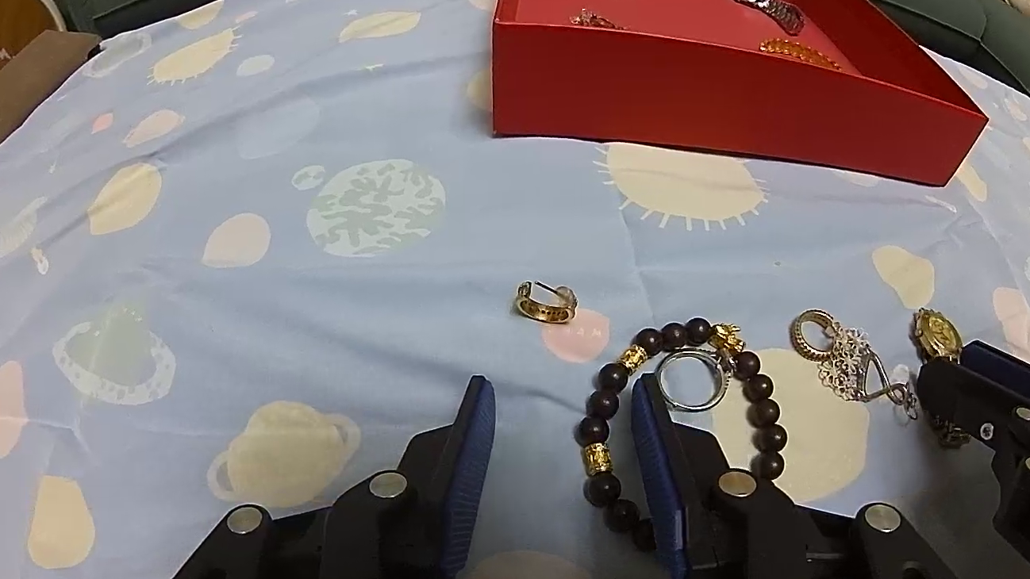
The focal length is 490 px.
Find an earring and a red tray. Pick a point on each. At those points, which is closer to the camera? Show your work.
Earring: pixel (545, 312), depth ~ 14.3 cm
Red tray: pixel (686, 76), depth ~ 16.9 cm
Compare the depths: 14.3 < 16.9
Answer: earring
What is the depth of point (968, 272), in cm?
17.3
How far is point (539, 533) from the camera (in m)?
0.106
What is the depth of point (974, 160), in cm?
23.9
